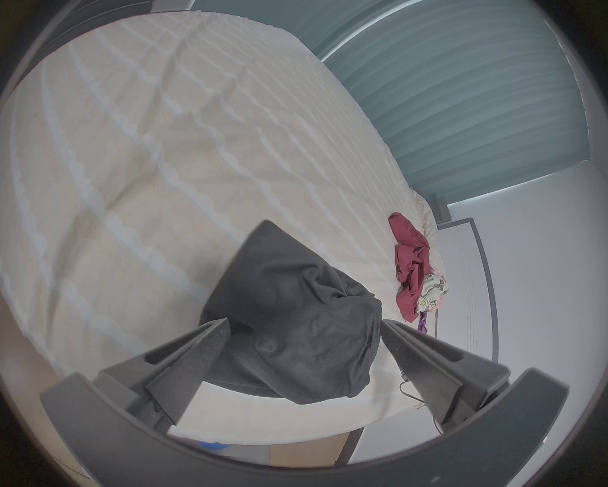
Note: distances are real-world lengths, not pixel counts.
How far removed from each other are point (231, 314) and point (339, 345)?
165 millimetres

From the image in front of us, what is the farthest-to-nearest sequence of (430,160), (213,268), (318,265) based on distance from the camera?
(430,160)
(318,265)
(213,268)

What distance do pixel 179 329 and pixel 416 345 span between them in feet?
0.583

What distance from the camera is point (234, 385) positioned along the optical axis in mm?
123

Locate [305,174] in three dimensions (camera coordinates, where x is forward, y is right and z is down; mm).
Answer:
(286, 2, -126)

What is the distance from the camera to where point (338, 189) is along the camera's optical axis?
1.162ft

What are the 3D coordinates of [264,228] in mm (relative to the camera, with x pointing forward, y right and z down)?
(186, -45, -18)

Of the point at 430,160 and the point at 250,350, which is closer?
the point at 250,350

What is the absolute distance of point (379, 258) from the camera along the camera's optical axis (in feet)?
1.379

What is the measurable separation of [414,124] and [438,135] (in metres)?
0.237

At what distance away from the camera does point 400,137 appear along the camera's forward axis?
3.714ft

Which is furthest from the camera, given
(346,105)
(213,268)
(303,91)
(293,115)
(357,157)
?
(346,105)

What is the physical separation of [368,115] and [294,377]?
1630mm

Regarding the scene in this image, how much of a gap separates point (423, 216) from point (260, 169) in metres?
1.281

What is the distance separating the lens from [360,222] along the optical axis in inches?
15.29

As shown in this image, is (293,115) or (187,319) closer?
(187,319)

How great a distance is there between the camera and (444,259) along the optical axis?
3.579 ft

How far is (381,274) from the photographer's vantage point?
0.411 metres

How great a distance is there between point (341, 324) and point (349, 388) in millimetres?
128

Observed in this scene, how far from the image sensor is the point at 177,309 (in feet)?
0.399

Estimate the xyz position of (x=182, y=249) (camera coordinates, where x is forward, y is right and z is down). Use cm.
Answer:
(13.8, -11.8, 0.5)

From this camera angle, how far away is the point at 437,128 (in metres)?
0.925

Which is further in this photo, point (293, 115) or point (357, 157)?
point (357, 157)
